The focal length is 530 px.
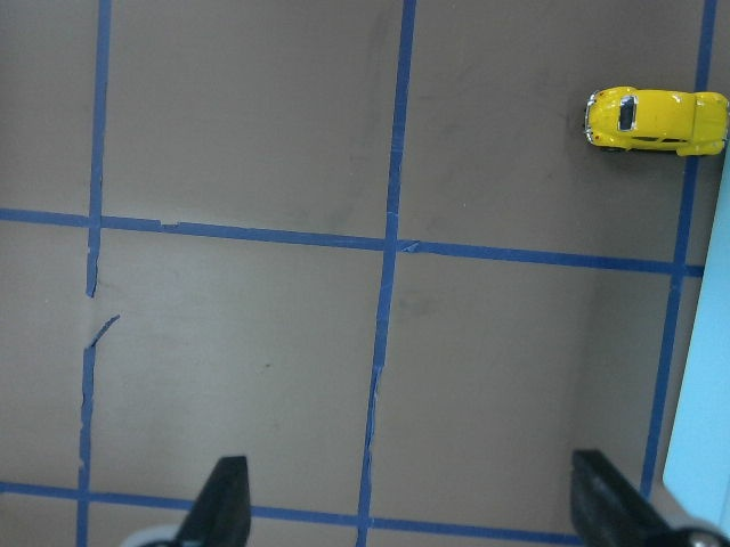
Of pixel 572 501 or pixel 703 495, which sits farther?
pixel 703 495

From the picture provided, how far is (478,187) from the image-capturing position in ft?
1.41

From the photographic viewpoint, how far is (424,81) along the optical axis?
42.3 cm

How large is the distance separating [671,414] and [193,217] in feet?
1.43

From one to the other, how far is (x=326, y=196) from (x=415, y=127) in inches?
3.60

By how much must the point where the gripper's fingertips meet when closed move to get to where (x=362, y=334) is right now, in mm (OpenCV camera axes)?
(-19, -6, 285)

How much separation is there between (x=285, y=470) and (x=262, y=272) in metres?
0.17

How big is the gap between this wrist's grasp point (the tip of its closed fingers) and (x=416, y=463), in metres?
0.32

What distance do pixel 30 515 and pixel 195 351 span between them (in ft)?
0.71

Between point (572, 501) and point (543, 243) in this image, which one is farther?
point (543, 243)

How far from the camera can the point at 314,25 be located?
0.42m

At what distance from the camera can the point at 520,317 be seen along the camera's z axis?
440 millimetres

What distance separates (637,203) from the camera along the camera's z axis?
43.0cm

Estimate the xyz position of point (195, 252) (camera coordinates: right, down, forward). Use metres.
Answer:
(-0.147, -0.015, 0.440)

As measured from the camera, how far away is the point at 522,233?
1.422 feet

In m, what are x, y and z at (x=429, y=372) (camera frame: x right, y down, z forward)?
(0.049, 0.087, 0.446)

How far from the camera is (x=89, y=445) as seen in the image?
45.8 cm

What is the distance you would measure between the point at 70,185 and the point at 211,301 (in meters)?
0.15

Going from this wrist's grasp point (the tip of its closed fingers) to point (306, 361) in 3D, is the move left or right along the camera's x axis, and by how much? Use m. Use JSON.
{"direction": "left", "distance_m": 0.066}

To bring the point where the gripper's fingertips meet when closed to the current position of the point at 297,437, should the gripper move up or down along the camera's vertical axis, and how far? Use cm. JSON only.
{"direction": "down", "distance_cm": 8.4}

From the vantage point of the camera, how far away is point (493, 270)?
0.44 m

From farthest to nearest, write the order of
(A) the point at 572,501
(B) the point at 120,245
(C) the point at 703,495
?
(B) the point at 120,245 → (C) the point at 703,495 → (A) the point at 572,501

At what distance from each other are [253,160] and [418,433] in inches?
10.56

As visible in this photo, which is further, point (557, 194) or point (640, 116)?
point (557, 194)

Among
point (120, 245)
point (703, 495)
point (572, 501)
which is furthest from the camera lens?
point (120, 245)

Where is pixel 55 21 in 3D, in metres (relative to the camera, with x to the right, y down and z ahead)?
(-0.255, -0.201, 0.422)

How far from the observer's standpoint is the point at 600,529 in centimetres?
12.7
